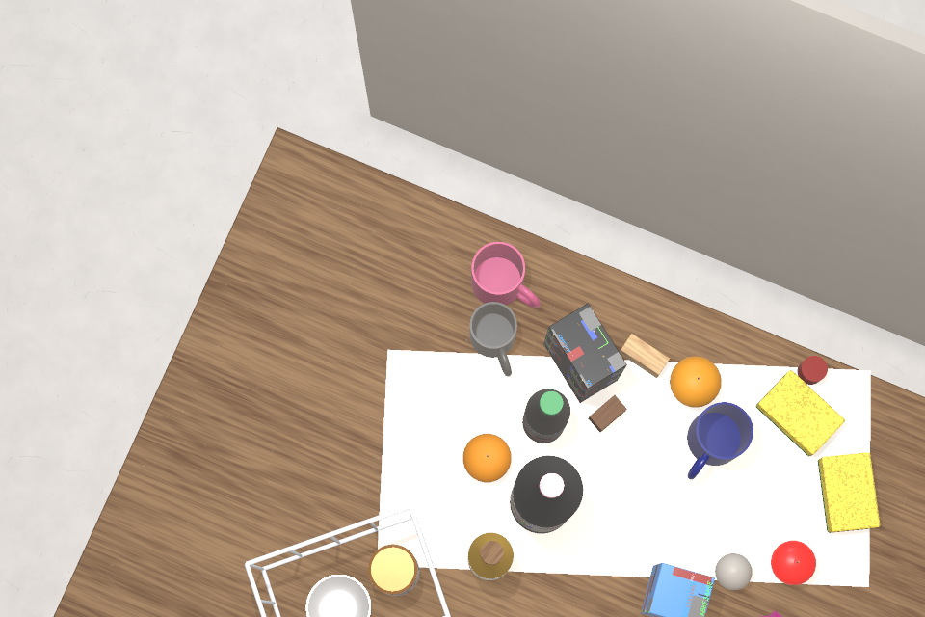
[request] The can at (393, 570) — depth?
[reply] approximately 250 centimetres
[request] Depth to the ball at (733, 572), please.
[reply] approximately 257 centimetres
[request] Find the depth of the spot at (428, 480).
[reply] approximately 264 centimetres
